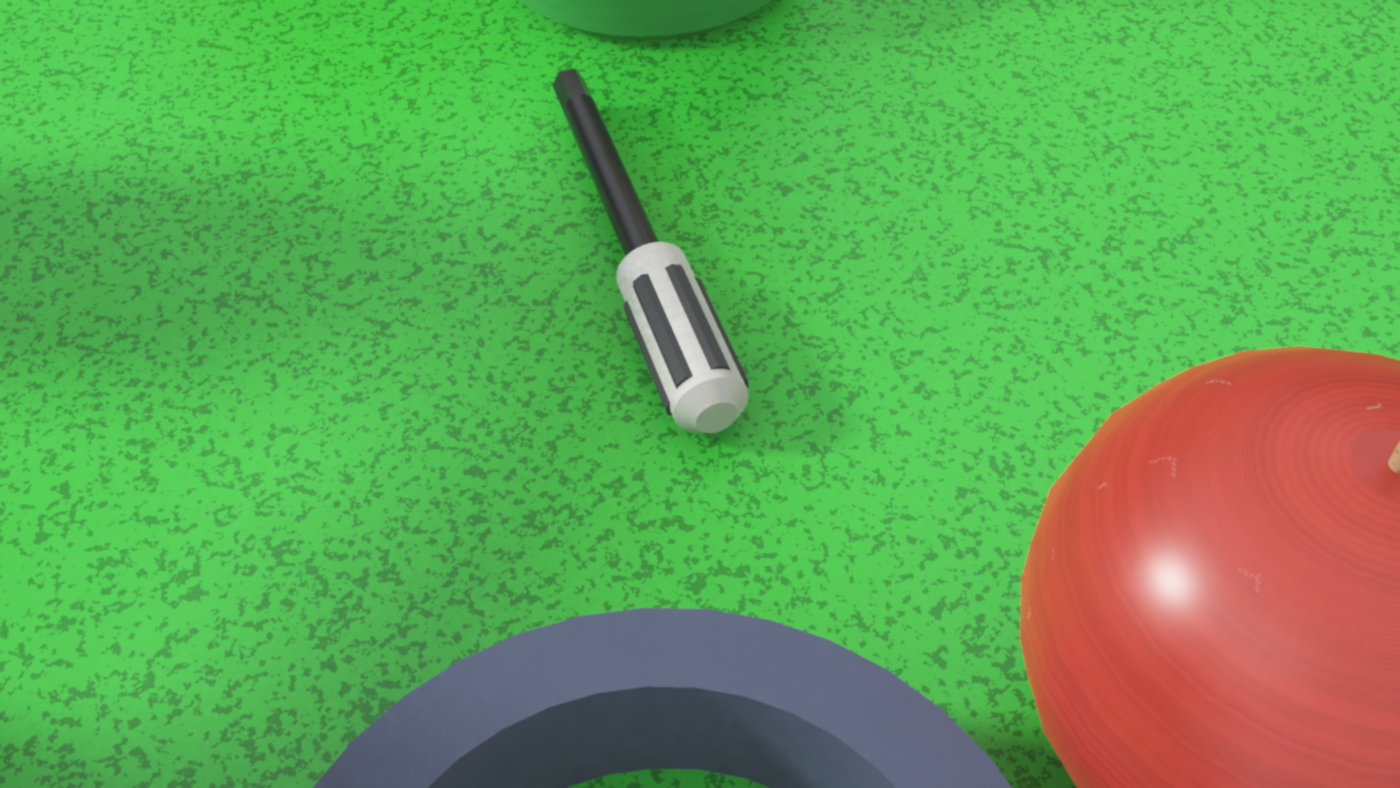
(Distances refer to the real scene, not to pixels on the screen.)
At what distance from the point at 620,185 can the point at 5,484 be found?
122mm

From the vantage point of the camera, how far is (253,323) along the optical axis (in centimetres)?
26.9

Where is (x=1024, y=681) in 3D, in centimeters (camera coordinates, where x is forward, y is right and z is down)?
(21.7, 4.9, 4.4)

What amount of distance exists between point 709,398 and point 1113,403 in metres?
0.073

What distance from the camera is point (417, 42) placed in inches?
12.85

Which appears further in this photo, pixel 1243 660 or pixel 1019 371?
pixel 1019 371

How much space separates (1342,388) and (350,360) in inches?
6.64

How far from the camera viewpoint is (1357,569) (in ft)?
0.499

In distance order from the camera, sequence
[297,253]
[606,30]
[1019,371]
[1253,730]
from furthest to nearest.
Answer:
[606,30] > [297,253] > [1019,371] > [1253,730]

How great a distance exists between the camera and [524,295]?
27.3 cm

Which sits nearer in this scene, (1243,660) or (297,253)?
(1243,660)

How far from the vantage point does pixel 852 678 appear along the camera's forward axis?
0.625ft

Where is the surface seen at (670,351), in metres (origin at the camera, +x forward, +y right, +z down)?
(0.244, -0.005, -0.007)

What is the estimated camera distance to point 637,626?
0.644ft

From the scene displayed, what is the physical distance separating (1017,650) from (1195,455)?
63 mm

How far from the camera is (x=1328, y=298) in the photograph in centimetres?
26.8

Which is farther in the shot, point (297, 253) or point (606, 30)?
point (606, 30)

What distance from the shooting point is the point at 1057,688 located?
0.575 feet

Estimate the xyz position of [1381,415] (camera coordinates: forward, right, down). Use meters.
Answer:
(0.164, 0.078, 0.002)

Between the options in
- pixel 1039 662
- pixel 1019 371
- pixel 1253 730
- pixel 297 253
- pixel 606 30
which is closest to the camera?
pixel 1253 730

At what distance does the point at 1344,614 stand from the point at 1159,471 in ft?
0.086

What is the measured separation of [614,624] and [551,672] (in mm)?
11

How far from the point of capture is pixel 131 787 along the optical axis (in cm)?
20.8
